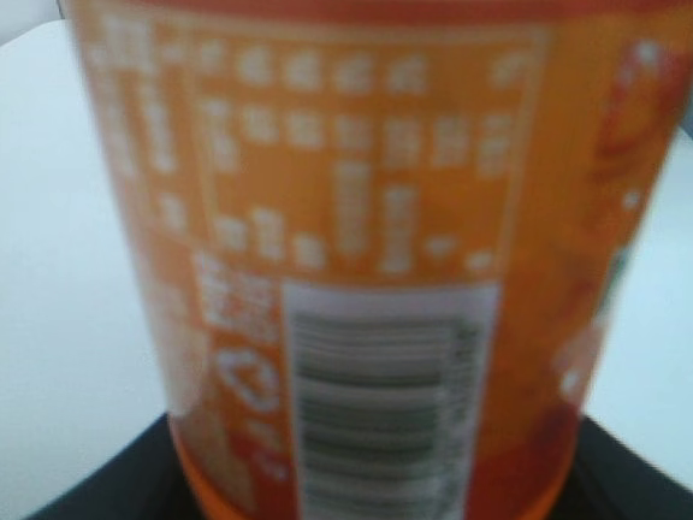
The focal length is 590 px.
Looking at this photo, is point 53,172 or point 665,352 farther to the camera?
point 53,172

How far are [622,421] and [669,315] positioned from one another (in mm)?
65

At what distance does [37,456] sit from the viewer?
0.647 feet

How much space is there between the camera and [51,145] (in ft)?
1.196

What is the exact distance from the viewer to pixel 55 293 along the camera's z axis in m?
0.260

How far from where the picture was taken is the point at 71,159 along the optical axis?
0.350m

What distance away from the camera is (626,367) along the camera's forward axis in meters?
0.220

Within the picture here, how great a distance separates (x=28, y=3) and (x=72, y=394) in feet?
1.553

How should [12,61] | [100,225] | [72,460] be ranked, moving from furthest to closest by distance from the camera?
1. [12,61]
2. [100,225]
3. [72,460]

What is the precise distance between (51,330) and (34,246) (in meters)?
0.064

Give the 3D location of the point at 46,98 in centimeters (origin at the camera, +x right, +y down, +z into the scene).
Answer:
(-21.1, -11.4, 41.8)

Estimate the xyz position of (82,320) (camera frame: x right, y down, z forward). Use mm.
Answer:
(-108, 25, 247)

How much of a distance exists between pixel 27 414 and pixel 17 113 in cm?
26.5

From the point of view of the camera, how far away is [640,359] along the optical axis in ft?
0.733

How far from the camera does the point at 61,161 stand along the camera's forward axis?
13.73 inches

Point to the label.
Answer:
(368,237)

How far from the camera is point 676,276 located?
0.263 metres
